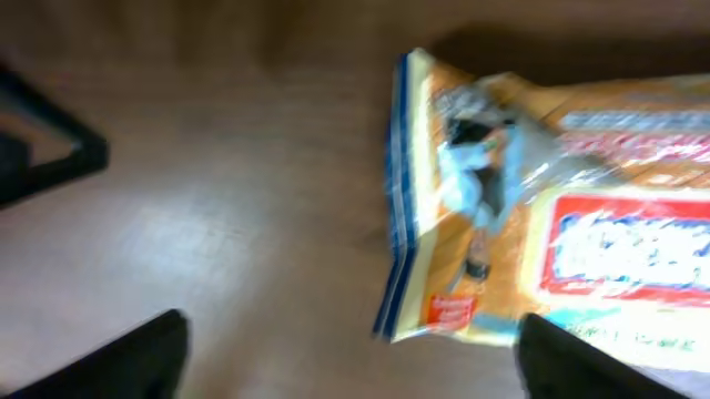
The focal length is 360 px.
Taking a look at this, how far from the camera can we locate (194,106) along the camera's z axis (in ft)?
0.667

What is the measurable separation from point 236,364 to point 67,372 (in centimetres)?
22.3

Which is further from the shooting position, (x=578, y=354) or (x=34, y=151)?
(x=34, y=151)

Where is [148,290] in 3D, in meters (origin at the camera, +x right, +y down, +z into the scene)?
(-0.150, 0.068, 0.264)

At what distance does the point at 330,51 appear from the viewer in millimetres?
173

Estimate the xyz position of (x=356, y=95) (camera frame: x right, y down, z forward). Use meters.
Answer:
(0.002, -0.050, 0.176)

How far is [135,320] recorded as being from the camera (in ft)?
0.916

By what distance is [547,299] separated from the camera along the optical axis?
0.145m

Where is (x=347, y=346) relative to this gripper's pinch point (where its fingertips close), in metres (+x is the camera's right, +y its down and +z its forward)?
(-0.002, 0.059, 0.134)

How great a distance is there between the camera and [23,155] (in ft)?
0.557

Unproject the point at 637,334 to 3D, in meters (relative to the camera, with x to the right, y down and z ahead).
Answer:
(0.112, 0.053, 0.139)

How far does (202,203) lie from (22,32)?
0.152m

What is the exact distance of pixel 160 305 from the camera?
26.5 centimetres

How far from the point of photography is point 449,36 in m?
0.156

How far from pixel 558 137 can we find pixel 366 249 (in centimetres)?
11.2

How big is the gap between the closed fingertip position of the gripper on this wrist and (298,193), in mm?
118

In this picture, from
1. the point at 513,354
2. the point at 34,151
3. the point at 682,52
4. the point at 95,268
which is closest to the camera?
the point at 682,52

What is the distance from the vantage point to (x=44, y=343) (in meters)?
0.326

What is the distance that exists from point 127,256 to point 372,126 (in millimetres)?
205

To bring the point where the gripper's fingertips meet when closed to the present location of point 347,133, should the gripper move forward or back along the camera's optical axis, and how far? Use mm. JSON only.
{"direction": "forward", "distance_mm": 89}

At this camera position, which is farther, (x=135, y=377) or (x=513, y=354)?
(x=513, y=354)

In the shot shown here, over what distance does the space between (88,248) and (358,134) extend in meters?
0.230

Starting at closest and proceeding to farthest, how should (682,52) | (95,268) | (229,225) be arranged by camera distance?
(682,52)
(229,225)
(95,268)

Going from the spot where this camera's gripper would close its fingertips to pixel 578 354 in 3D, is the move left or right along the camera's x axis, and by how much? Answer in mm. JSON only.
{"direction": "right", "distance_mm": 45}

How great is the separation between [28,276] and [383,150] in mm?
325

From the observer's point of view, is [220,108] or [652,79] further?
[220,108]

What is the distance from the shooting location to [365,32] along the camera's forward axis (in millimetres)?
166
